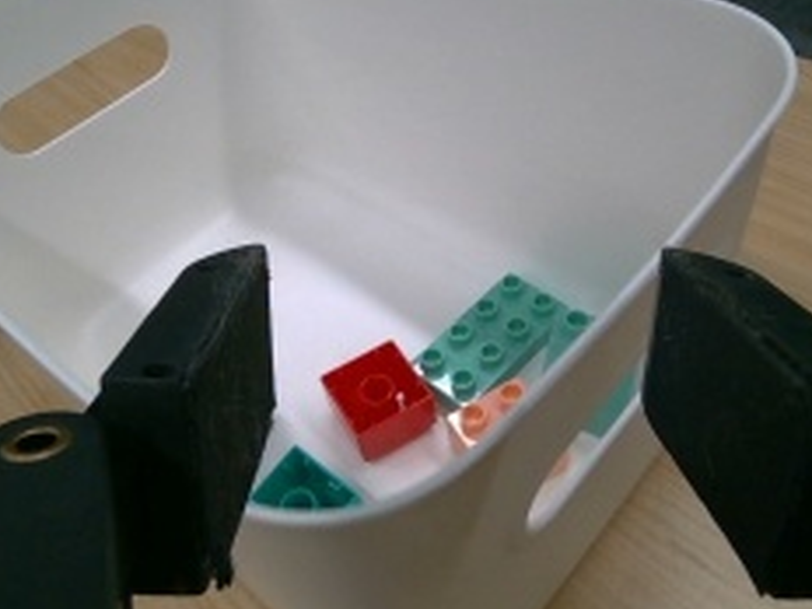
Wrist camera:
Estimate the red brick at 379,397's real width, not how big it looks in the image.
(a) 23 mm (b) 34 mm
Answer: b
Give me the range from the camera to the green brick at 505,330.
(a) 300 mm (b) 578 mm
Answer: a
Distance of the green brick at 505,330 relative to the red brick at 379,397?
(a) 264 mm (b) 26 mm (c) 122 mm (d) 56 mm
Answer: d
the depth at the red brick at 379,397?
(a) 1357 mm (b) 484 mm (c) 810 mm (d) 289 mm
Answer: d
